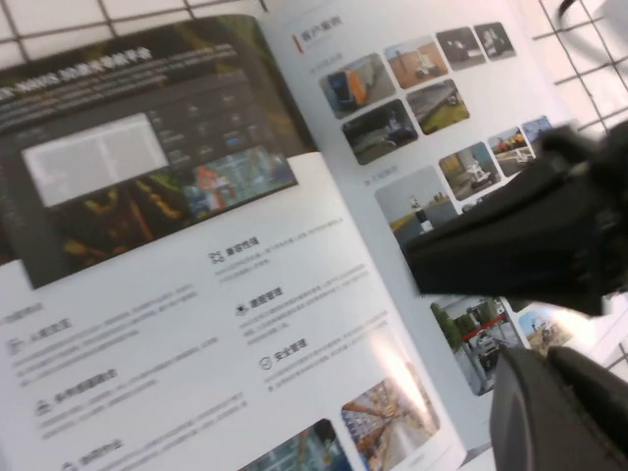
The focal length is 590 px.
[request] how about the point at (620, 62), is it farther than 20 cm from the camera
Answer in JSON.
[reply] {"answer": true}
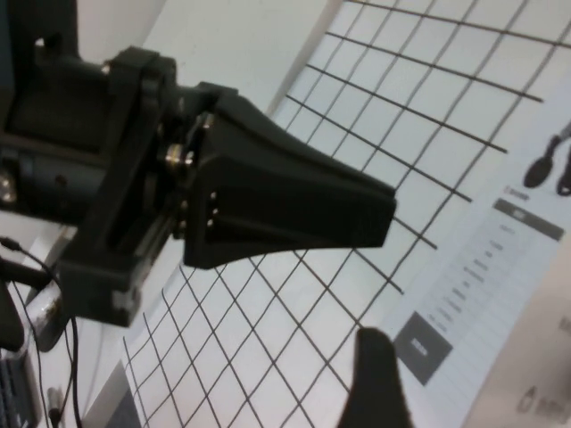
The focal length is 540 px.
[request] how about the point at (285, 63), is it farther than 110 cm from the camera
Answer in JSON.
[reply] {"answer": false}
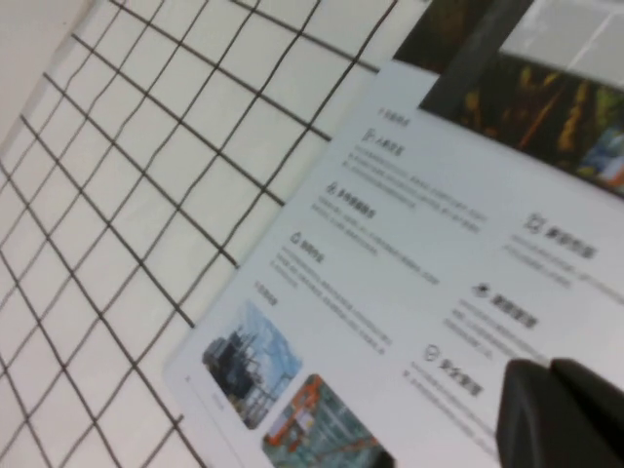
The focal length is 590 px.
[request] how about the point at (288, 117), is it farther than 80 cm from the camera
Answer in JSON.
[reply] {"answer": false}
